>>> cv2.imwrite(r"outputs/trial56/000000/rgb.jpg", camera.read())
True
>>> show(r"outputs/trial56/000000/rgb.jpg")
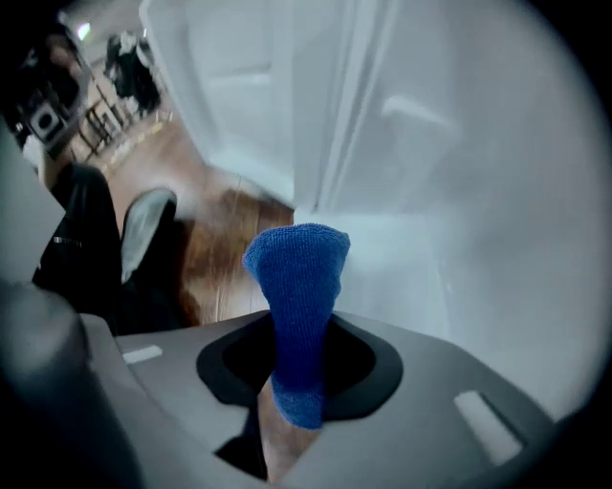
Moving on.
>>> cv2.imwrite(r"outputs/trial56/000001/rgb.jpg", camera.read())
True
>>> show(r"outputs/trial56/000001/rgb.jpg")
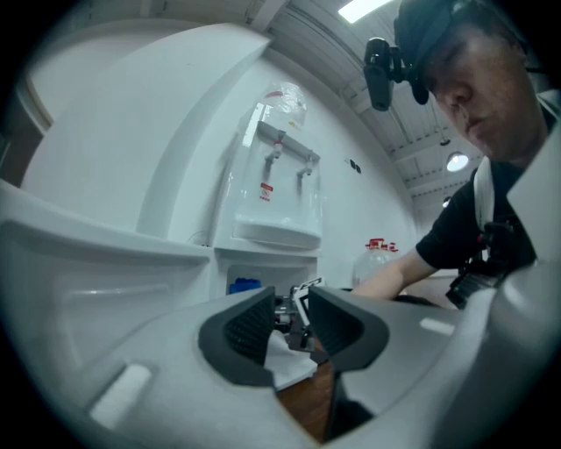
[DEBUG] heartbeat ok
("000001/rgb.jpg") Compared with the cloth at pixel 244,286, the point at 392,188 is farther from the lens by 62 inches.
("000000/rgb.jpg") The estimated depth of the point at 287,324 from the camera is 2 inches.
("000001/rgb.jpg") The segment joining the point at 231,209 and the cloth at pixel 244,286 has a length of 7 inches.
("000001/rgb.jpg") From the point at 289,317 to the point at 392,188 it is 101 inches.
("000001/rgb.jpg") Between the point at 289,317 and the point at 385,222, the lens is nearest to the point at 289,317.
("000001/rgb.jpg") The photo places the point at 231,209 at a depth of 9 inches.
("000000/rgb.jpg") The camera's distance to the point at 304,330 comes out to 2 inches.
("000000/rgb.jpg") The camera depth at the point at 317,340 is 2 inches.
